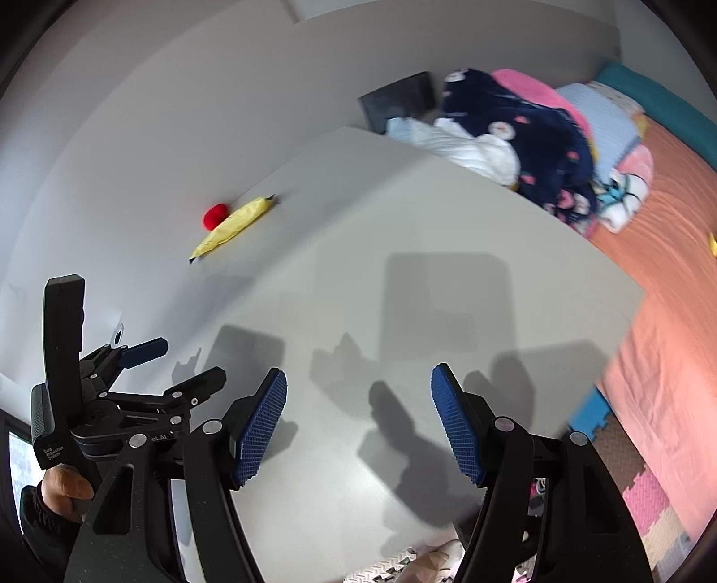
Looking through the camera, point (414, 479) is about 5.7 in away.
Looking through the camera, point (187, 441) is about 2.4 in away.
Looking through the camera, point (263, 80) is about 11.6 in away.
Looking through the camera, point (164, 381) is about 10.5 in away.
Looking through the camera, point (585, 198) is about 12.5 in away.
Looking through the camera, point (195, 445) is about 2.4 in away.
